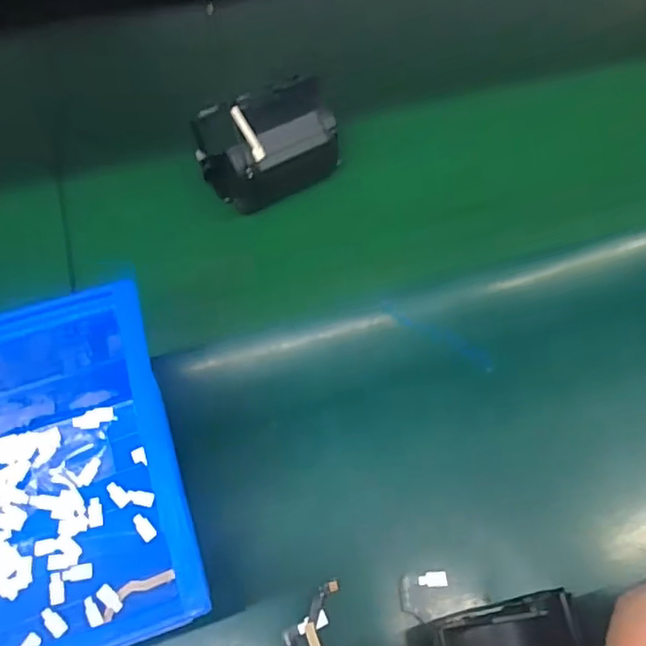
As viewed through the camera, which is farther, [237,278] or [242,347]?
[237,278]

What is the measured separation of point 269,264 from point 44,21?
0.889 ft

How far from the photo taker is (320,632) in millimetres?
207

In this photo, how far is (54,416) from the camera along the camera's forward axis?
0.795ft

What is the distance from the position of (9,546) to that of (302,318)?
151 mm

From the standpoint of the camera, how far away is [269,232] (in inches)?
12.61

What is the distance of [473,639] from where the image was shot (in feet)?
0.64

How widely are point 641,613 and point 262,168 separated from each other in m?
0.24

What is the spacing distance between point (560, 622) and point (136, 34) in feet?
1.38

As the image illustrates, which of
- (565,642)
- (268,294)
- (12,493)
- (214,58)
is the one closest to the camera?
(565,642)

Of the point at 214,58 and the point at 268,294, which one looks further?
the point at 214,58

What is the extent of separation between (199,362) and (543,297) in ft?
0.53

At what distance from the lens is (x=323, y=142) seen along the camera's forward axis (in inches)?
12.22

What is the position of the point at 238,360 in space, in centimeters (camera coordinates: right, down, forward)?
(-3.7, 1.7, 25.7)

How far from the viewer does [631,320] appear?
26.5cm

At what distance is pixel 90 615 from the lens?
204mm

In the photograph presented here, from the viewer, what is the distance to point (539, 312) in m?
0.27

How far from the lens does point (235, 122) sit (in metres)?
0.29

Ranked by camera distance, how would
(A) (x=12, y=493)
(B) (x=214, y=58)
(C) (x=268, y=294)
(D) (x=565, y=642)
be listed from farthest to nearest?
(B) (x=214, y=58) → (C) (x=268, y=294) → (A) (x=12, y=493) → (D) (x=565, y=642)

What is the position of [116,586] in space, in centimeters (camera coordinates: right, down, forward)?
(-7.5, 9.6, 21.0)

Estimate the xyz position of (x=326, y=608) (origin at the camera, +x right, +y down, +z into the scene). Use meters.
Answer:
(0.001, 0.104, 0.211)

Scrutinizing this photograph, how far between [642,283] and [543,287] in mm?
46

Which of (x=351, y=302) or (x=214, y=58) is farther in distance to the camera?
(x=214, y=58)
